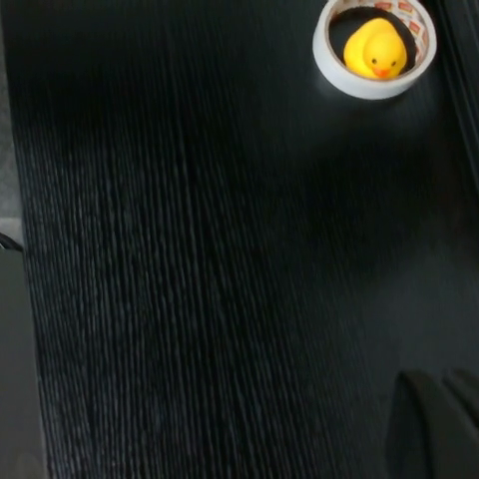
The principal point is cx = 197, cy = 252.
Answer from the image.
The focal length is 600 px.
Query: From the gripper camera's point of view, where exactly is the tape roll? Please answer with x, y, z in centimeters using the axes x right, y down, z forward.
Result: 11.6, -13.1, 47.3
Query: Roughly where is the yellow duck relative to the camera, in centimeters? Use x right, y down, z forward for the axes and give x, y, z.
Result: 13.1, -15.0, 44.9
